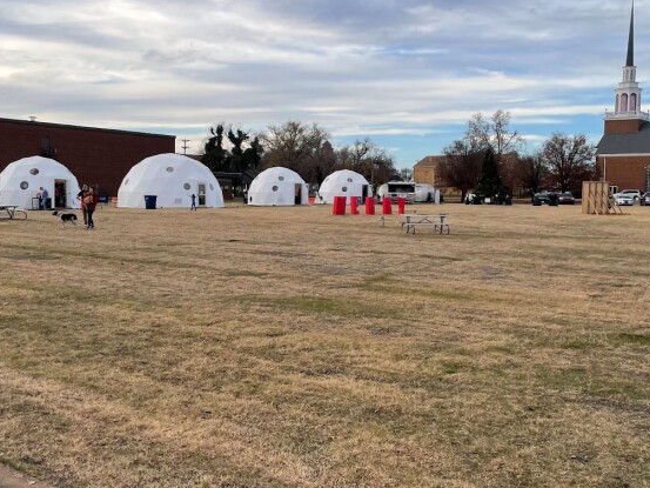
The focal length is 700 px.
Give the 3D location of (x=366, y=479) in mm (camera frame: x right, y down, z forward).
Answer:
(222, 1260, 3810)

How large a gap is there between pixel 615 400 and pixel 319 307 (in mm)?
4480

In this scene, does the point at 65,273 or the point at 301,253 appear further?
the point at 301,253

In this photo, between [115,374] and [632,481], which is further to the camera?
[115,374]

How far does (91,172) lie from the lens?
78.8 m

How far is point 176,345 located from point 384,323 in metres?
2.42

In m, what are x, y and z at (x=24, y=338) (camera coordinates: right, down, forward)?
(-2.99, 0.93, 7.08)

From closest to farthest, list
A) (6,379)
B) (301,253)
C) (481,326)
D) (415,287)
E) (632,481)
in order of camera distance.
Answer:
(632,481)
(6,379)
(481,326)
(415,287)
(301,253)

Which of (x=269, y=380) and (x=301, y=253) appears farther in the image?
(x=301, y=253)

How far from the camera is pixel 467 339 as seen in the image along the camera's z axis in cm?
727

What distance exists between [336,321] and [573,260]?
9071mm

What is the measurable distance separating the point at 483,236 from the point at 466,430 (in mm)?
18664

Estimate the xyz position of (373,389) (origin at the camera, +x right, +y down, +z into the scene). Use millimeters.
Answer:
(371, 1118, 5431)

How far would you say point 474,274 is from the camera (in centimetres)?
1277

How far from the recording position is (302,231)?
979 inches

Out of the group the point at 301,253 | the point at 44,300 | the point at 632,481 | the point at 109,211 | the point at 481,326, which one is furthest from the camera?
the point at 109,211

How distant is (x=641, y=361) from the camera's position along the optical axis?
6.40 meters

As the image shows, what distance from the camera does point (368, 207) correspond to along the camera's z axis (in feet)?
129

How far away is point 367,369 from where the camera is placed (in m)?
6.00

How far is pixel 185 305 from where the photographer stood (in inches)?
360

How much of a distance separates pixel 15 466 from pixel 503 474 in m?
2.67

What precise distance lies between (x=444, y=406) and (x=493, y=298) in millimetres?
5228

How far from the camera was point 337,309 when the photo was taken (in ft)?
29.3
